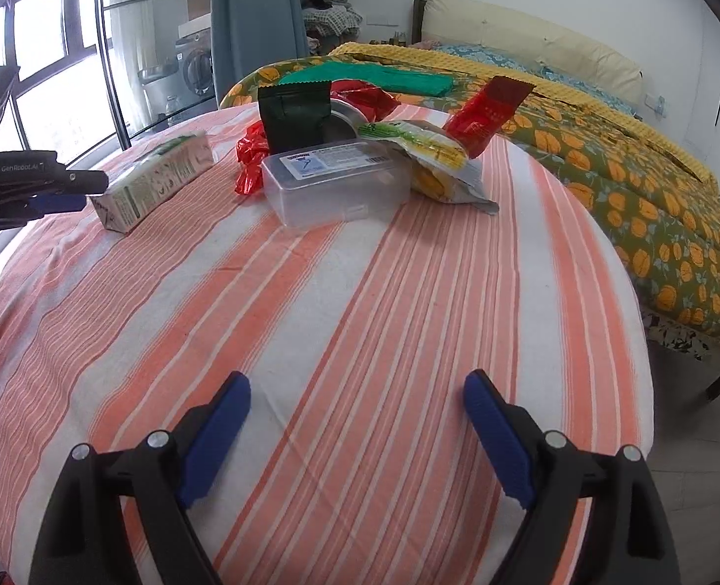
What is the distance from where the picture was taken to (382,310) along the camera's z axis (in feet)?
0.47

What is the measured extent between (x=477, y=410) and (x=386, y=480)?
4.1 cm

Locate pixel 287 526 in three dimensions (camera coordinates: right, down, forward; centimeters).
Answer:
(-2.4, 7.9, 7.8)

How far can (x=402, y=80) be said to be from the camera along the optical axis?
0.52 m

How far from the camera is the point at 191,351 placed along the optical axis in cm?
12.3

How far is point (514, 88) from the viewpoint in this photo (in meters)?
0.14

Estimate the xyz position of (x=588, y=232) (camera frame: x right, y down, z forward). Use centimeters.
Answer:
(19.3, -5.2, 20.0)

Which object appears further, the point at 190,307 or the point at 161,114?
the point at 161,114

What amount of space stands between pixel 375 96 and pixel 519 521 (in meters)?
0.27

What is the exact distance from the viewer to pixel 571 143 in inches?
14.52

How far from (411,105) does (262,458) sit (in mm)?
463

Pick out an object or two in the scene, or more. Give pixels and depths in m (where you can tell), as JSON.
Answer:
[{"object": "bed", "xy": [627, 170]}, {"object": "curtain", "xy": [236, 26]}, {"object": "pillow", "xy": [528, 46]}, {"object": "washing machine", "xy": [196, 71], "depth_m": 1.655}, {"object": "striped table", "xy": [403, 318], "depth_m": 0.139}]

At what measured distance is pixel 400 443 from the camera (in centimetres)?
10.0

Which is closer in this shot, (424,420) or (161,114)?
(424,420)

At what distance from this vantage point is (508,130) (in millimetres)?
382

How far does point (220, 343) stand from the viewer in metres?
0.13

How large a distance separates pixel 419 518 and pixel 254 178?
222 millimetres

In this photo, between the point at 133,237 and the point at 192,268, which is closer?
the point at 192,268
